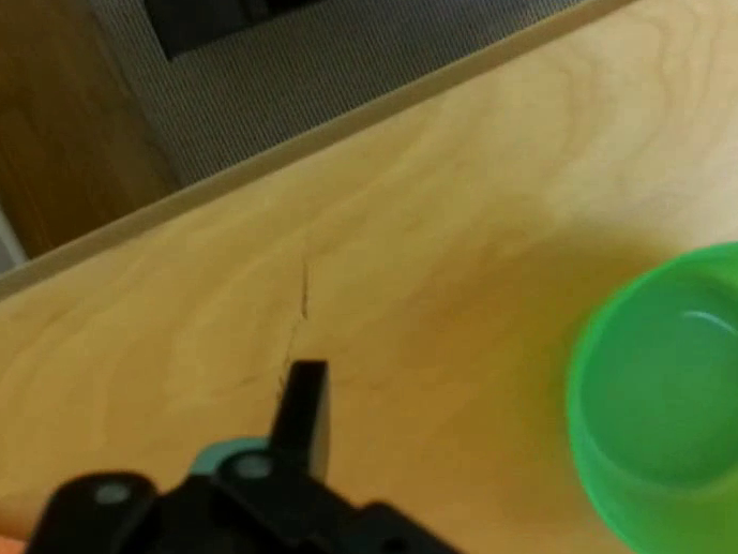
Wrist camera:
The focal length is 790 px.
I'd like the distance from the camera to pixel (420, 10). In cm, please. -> approximately 102.3 cm
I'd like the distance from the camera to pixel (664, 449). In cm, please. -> approximately 31.0 cm
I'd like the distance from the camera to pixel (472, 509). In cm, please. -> approximately 31.1 cm
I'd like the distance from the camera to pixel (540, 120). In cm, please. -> approximately 29.6 cm
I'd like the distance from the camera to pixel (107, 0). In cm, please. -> approximately 99.9 cm
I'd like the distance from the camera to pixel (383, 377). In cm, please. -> approximately 30.3 cm
